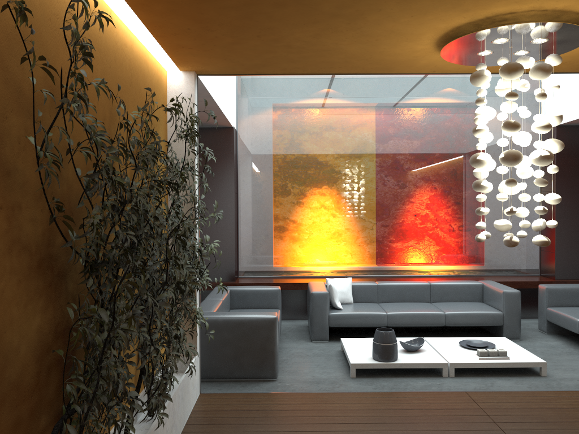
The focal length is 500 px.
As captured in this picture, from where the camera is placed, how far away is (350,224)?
8.25 m

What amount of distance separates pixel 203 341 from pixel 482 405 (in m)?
2.66

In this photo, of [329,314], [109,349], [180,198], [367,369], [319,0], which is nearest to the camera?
[109,349]

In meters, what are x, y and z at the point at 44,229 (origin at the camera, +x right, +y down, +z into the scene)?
(-1.10, 0.05, 2.25)

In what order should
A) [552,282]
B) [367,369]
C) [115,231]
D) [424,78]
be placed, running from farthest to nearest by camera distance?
[424,78] > [552,282] > [367,369] > [115,231]

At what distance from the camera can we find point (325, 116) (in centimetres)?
821

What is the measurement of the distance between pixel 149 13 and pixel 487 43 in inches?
92.5

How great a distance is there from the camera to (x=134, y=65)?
3.59 metres

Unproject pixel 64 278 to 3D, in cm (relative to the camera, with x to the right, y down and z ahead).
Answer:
(-110, 30, 244)

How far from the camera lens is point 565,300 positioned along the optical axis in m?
6.80

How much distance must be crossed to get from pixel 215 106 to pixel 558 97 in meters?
5.28

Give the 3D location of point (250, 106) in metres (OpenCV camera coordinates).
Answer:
(-0.63, -1.81, 8.21)

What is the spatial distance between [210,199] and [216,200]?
4.2 inches

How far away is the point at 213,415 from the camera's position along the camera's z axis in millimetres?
4223

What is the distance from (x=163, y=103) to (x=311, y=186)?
414 cm

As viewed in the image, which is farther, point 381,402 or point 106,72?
point 381,402

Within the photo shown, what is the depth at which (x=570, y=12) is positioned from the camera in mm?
3226

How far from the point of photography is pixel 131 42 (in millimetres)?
3517

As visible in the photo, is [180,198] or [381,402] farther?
[381,402]

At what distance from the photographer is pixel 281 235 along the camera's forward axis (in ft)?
27.1

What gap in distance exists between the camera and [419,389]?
15.8 feet

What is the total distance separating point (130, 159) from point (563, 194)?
23.7 feet

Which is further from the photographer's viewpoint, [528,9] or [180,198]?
[180,198]
